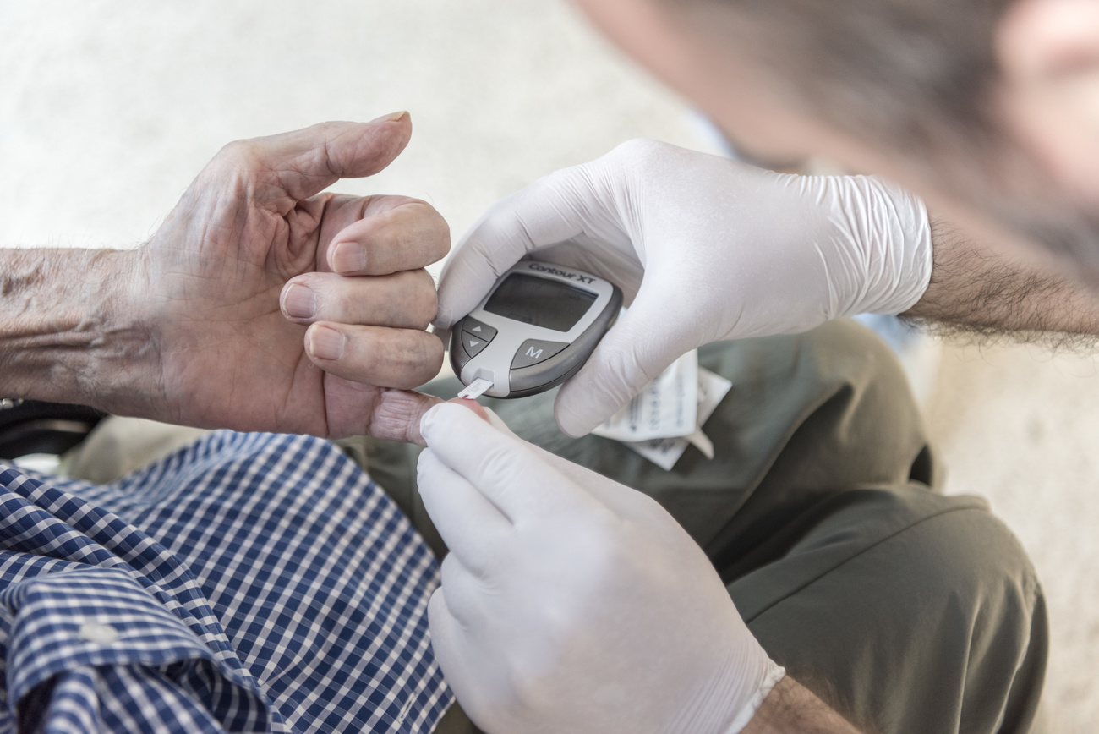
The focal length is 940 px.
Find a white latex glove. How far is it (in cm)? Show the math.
Location: (696, 255)
Opposite edges: (440, 282), (929, 242)
Apparent size = √((929 − 440)² + (282 − 242)²) = 491 px
True size ≈ 19.0 cm
Depth = focal length × true size / apparent size = 940 × 19.0 / 491 = 36.4 cm
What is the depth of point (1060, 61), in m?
0.176
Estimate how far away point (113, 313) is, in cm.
35.1
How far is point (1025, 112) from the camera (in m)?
0.181
